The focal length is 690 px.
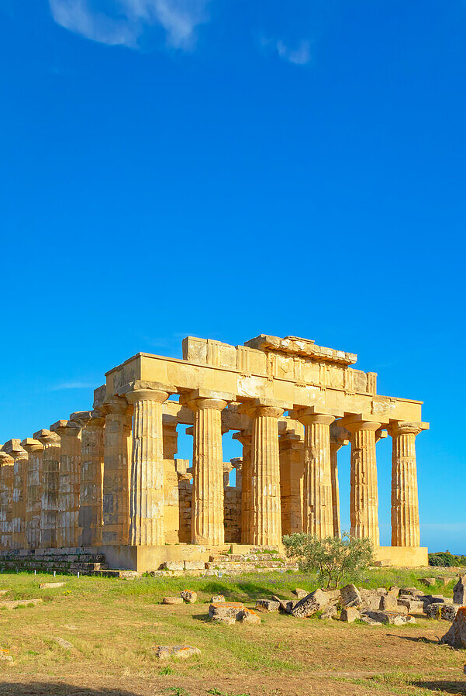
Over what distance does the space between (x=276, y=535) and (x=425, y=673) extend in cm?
1805

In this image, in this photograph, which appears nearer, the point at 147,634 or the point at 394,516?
the point at 147,634

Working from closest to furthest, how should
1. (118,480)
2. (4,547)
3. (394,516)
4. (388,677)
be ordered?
(388,677), (118,480), (394,516), (4,547)

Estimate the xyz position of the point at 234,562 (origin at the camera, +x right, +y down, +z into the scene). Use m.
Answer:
(0.06, 7.64, 24.32)

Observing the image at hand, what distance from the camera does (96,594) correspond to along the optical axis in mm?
18539

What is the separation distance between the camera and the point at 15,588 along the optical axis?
65.3 feet

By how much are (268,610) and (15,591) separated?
751 centimetres

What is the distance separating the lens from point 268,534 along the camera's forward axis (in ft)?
91.6

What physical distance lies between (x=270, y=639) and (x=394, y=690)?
4489 mm

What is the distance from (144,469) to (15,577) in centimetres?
602

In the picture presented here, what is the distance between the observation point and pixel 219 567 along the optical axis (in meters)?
23.6

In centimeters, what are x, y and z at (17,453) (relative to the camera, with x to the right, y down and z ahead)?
(-1218, 596, 3866)

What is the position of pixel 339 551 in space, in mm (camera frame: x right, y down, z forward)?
(2977, 5717, 19217)

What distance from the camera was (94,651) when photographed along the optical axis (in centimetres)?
1159

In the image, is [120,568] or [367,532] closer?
[120,568]

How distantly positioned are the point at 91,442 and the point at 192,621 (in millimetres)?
16564

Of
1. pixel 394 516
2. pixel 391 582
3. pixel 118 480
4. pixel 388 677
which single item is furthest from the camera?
pixel 394 516

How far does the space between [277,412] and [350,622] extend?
47.3ft

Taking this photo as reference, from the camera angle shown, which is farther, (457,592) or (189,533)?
(189,533)

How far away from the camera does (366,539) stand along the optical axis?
1998cm

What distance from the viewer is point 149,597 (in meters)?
18.3

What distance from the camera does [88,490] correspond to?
3033 cm

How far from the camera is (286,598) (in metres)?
18.4
